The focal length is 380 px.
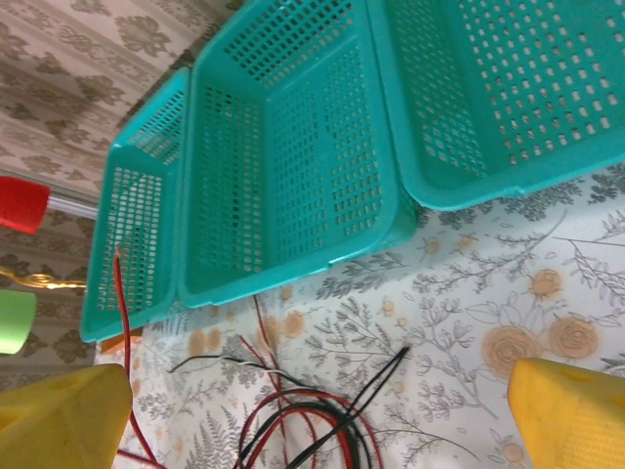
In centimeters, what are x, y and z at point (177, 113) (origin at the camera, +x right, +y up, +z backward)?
(-21.9, 19.1, -60.3)

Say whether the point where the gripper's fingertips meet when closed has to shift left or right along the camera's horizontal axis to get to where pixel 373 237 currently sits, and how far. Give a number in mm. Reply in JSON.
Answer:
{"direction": "right", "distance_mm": 37}

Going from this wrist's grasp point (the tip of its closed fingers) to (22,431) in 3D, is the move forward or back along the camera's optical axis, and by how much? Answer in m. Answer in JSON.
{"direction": "back", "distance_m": 0.030}

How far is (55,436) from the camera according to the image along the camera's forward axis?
69mm

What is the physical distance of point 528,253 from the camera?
0.283 meters

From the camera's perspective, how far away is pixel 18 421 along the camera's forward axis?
0.222 ft

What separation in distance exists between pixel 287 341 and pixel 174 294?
0.131 metres

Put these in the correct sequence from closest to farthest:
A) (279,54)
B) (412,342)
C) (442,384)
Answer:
(442,384) < (412,342) < (279,54)

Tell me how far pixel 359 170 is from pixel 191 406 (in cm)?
37.8

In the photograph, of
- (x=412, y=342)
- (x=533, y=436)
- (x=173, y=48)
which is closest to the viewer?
(x=533, y=436)

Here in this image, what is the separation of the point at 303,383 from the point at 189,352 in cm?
22.1

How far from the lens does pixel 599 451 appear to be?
0.067m

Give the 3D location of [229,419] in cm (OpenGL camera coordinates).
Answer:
(-10.3, -22.1, -45.1)

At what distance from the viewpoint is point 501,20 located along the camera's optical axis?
344 mm

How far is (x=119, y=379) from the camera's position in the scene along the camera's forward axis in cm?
9.0

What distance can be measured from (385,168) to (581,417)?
0.204 m

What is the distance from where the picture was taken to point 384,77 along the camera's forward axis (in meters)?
0.277

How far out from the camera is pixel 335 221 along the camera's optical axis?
16.29 inches

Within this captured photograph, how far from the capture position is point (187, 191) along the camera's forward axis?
433 mm

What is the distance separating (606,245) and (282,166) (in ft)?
1.160

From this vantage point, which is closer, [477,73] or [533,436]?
[533,436]

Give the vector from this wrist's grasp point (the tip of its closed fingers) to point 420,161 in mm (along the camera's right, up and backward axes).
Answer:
(66, 82, -150)

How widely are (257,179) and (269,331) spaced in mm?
196

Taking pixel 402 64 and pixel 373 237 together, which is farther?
pixel 402 64

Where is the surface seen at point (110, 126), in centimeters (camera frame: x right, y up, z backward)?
(-37.3, 19.6, -69.0)

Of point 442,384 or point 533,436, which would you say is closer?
point 533,436

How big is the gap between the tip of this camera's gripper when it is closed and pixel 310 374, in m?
0.314
